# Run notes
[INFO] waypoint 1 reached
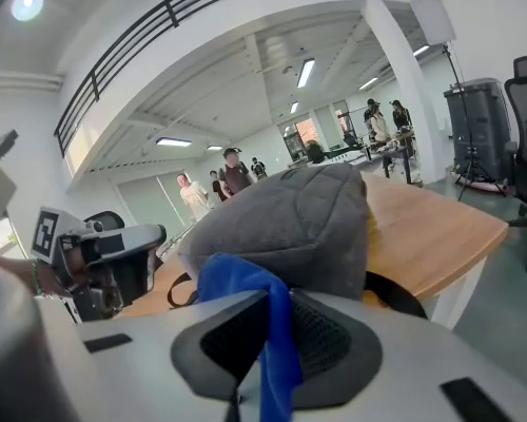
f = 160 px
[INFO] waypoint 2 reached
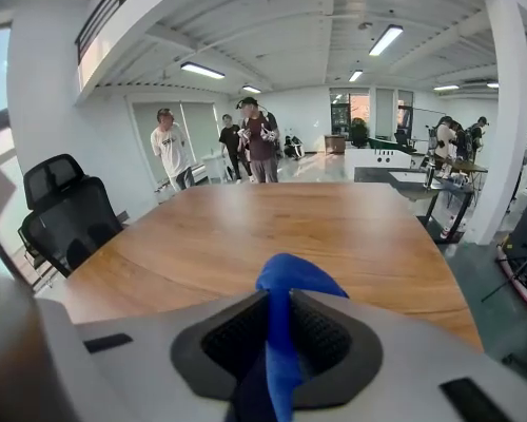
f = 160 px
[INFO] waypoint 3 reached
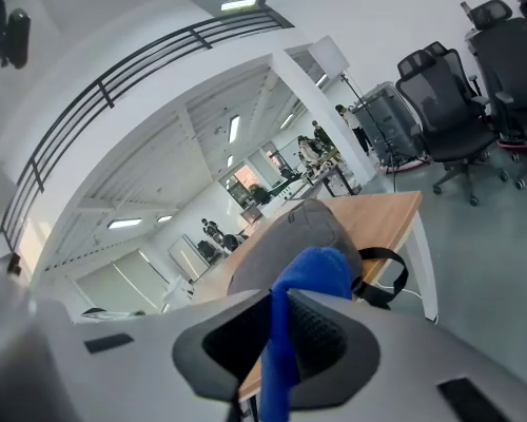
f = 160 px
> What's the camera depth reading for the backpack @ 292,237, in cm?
I'd say 31 cm.
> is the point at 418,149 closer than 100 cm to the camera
no
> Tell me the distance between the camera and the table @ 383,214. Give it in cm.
About 37 cm from the camera.
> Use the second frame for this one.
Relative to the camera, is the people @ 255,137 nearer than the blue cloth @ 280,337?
no
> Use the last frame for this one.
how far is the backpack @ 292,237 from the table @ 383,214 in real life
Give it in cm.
They're about 29 cm apart.
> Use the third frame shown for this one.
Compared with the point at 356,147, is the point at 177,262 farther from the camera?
yes
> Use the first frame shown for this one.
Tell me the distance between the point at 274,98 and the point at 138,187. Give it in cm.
Roughly 466 cm in a straight line.
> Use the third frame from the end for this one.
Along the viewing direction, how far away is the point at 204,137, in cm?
433 cm.
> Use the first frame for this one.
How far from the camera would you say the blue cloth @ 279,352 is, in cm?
Depth: 9 cm.
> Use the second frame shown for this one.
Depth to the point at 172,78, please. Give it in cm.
The depth is 300 cm.
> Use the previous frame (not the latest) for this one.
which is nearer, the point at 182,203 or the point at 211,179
The nearer one is the point at 182,203.
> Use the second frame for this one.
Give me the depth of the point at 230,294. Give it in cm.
The depth is 25 cm.
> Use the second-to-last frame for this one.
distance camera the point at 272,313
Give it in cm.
10 cm, roughly.
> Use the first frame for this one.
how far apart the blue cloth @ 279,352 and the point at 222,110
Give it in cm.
About 449 cm, straight-line.
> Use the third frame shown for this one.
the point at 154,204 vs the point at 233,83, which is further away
Farther: the point at 154,204
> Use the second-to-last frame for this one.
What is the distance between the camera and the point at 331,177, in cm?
Somewhere near 371 cm.
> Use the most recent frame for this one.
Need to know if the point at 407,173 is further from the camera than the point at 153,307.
no
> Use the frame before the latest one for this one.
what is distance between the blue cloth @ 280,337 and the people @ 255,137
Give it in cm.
My estimate is 247 cm.
